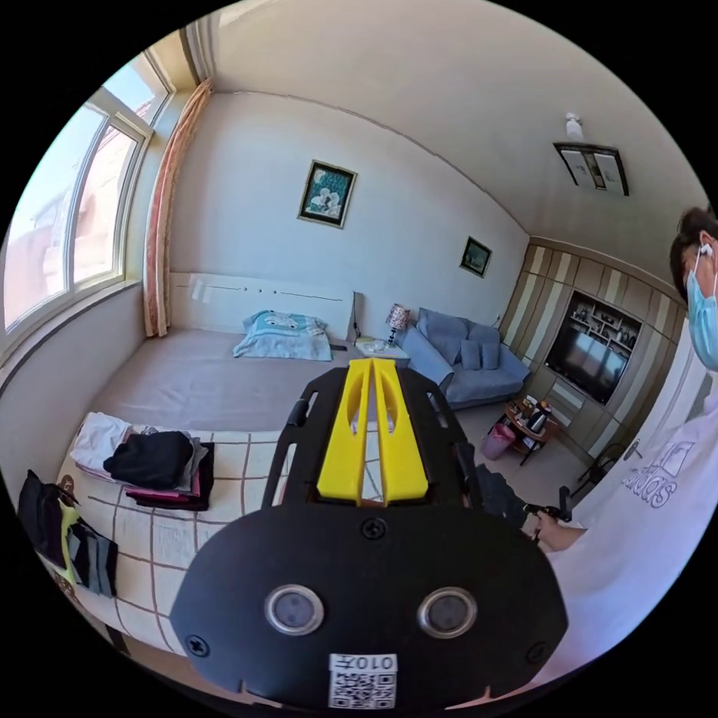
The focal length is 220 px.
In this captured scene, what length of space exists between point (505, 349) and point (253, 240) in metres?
3.44

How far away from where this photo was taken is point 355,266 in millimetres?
1929

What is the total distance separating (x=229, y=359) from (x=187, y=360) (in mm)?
298

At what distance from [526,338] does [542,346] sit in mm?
304

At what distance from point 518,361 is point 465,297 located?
1221 mm

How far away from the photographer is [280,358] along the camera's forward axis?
1.50 m

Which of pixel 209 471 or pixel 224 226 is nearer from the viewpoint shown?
pixel 209 471

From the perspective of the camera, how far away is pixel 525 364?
2.69 meters

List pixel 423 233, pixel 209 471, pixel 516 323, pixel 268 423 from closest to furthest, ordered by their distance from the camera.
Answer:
pixel 209 471 < pixel 268 423 < pixel 423 233 < pixel 516 323

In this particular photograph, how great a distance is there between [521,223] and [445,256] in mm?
1764

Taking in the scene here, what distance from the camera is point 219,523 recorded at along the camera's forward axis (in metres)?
0.46

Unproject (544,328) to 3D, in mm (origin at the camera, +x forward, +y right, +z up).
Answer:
(2498, 2771, 482)

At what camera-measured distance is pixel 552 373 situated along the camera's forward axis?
7.464ft

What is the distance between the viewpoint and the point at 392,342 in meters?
2.33

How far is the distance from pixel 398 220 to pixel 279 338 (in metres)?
1.58

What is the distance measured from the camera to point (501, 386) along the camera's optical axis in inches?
88.53

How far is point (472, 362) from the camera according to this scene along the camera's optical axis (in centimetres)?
241.2

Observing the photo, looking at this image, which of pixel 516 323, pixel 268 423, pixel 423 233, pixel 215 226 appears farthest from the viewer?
pixel 516 323

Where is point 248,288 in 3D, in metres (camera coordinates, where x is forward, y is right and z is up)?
(1.658, -0.946, 0.605)

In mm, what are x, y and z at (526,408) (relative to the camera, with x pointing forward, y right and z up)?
(1748, 1691, -488)

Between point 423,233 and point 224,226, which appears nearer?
point 224,226

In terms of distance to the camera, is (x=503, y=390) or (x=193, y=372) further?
(x=503, y=390)

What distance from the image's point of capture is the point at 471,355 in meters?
2.42
